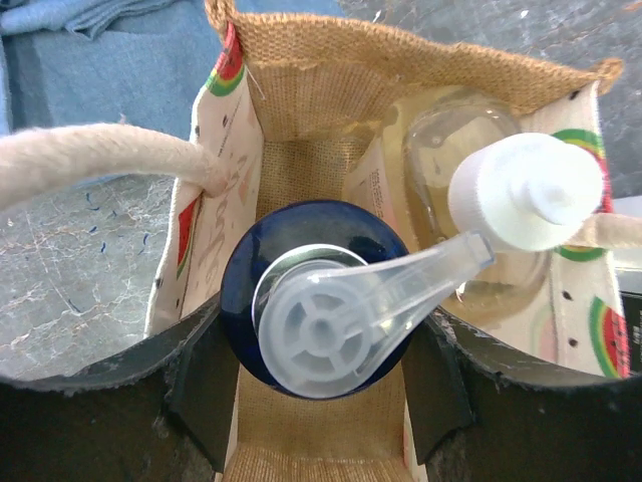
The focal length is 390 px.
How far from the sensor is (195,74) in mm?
239

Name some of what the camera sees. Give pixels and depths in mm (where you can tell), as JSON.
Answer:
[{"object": "cream rope handle", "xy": [99, 160]}, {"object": "dark blue pump bottle", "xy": [302, 241], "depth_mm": 101}]

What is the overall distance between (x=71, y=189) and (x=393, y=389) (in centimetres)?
25.5

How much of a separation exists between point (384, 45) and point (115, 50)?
0.566ft

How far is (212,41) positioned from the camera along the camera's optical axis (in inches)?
9.50

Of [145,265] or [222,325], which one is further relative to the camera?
[145,265]

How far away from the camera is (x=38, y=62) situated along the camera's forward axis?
21.5 cm

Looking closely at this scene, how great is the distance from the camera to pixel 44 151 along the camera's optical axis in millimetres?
62

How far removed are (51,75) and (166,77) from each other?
2.42 inches

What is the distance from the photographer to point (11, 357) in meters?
0.251

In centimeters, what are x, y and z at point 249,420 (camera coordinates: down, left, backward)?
(11.9, 5.2, -25.9)

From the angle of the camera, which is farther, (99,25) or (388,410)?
(388,410)

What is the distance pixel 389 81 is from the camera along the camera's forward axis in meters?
0.143

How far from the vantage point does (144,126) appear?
240mm

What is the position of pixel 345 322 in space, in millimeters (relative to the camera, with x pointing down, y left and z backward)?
(18, -4, -84)

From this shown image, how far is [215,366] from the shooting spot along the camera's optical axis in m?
0.102

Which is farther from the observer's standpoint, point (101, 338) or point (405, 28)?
point (405, 28)

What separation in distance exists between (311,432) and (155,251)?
0.160 meters
